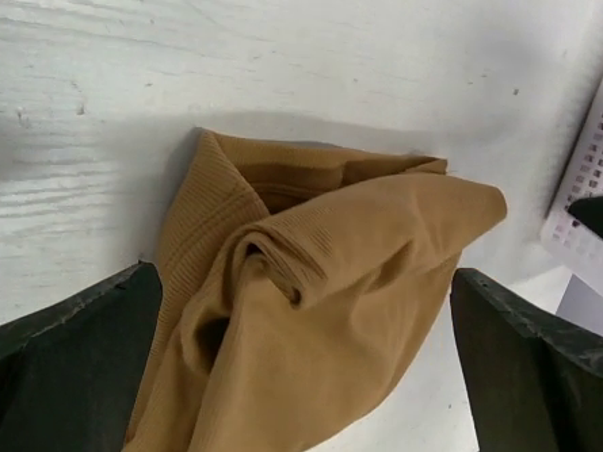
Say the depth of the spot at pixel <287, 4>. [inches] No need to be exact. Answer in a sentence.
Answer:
In this image, the depth of the spot at pixel <287, 4> is roughly 8 in.
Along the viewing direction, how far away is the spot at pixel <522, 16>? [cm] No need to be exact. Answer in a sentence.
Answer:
Measured from the camera, the spot at pixel <522, 16> is 34 cm away.
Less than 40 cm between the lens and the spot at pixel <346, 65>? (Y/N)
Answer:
Y.
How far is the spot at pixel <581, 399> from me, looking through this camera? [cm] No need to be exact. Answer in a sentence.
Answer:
The distance from the camera to the spot at pixel <581, 399> is 7 cm.
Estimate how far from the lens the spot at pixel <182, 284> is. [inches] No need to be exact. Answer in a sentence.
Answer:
The spot at pixel <182, 284> is at a depth of 8 in.
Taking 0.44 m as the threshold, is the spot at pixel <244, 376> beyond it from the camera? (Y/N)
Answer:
N.
